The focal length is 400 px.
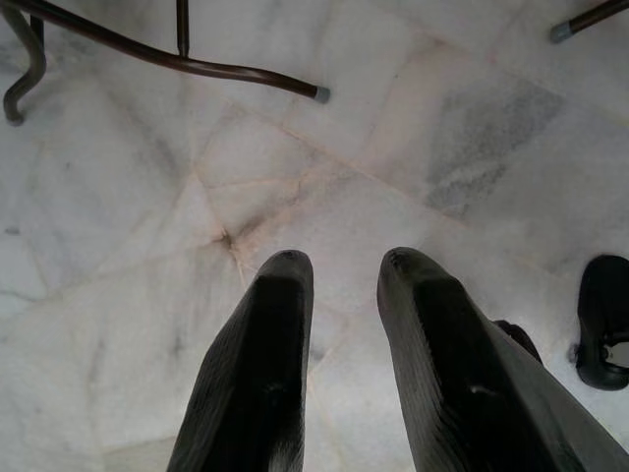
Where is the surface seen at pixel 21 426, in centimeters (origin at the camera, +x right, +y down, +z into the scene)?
(-58.6, 37.8, 80.0)

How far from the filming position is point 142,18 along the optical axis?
79.1 centimetres

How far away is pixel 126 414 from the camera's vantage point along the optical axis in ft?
2.433

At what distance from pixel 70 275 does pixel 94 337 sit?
0.133 m

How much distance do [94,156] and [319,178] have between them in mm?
469

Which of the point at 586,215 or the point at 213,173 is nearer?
the point at 586,215

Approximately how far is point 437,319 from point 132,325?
2.573ft

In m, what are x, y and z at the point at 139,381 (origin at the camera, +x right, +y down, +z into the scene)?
(-0.326, 0.266, 0.737)

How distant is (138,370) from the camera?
738 millimetres

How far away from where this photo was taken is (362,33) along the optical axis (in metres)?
0.672

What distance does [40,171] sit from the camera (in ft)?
2.731

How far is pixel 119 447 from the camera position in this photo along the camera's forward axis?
744 millimetres

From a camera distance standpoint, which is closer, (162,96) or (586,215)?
(586,215)

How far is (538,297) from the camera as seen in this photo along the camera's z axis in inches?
23.77

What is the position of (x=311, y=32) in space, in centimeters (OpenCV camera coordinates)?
(-0.9, -35.1, 69.0)

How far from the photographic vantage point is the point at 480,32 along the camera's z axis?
2.079ft

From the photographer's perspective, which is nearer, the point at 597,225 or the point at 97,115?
the point at 597,225

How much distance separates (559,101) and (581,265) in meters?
0.250

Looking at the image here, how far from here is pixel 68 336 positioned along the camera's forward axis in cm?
77.9

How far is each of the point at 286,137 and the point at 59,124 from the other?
506mm

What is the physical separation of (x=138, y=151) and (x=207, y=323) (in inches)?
13.90
